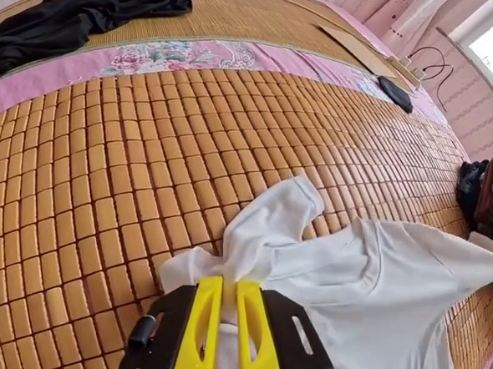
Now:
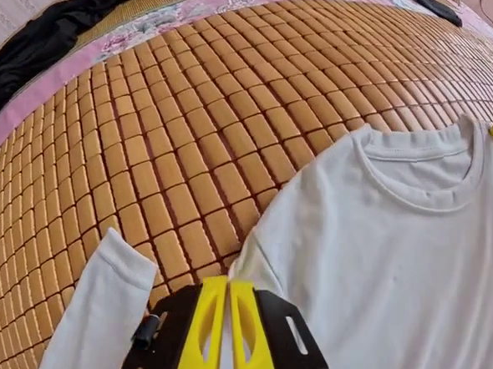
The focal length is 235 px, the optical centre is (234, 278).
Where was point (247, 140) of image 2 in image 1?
[232, 193]
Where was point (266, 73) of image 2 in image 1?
[252, 139]
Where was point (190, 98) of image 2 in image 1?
[190, 144]
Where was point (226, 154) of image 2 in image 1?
[215, 200]
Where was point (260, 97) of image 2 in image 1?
[245, 159]
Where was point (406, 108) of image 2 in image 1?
[345, 186]
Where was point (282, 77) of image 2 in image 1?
[263, 146]
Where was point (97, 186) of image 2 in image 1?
[100, 199]
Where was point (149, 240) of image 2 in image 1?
[147, 257]
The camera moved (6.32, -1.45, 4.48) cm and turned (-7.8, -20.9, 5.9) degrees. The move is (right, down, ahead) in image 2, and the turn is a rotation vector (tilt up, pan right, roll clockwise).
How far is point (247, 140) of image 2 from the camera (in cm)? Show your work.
Same point in image 1: (232, 193)
Lens distortion: too large to triangulate
Depth ≈ 18.2 cm
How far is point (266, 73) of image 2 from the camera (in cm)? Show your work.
Same point in image 1: (252, 139)
Lens distortion: too large to triangulate
Depth ≈ 18.6 cm
